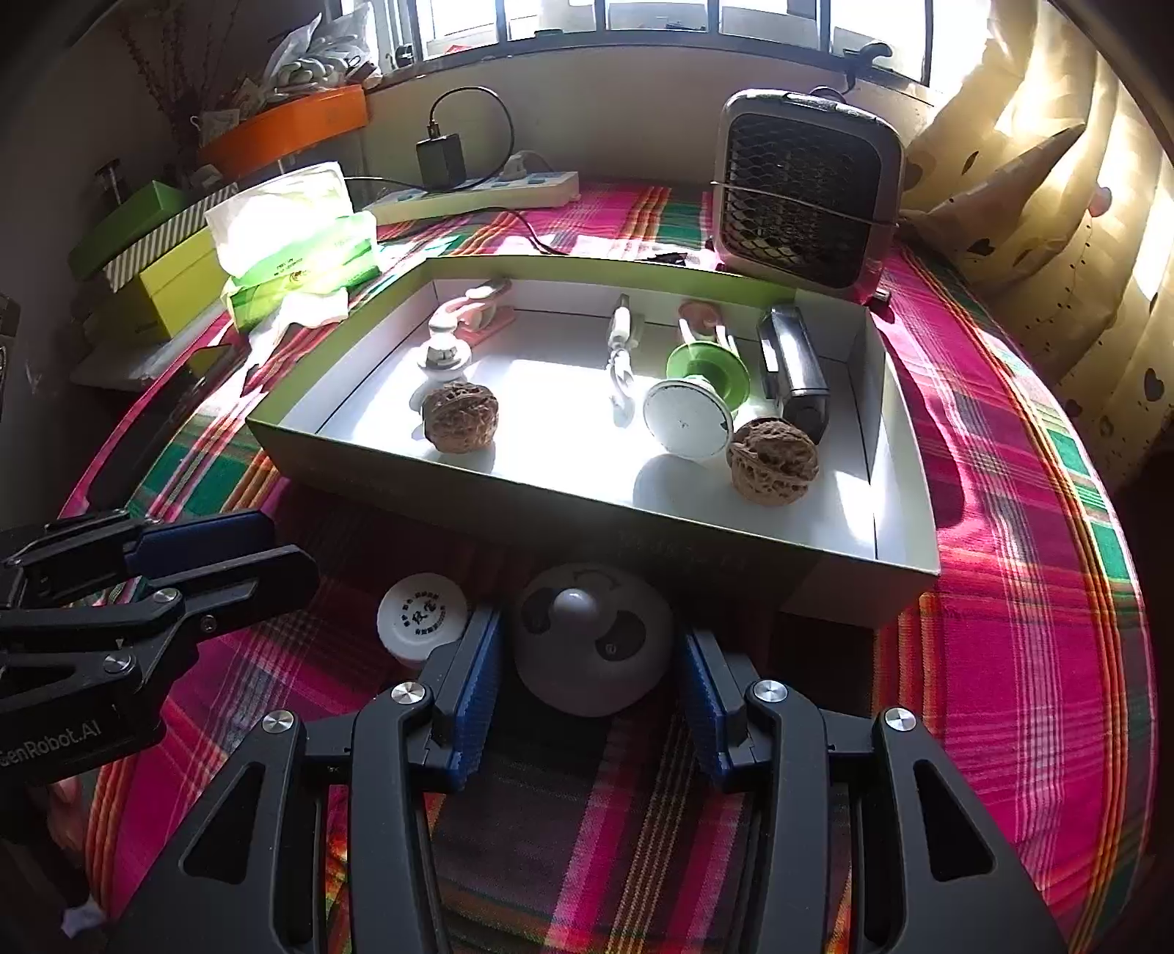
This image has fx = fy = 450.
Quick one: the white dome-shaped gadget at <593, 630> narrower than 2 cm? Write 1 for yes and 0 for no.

0

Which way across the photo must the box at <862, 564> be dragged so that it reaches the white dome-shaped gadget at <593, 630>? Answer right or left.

left

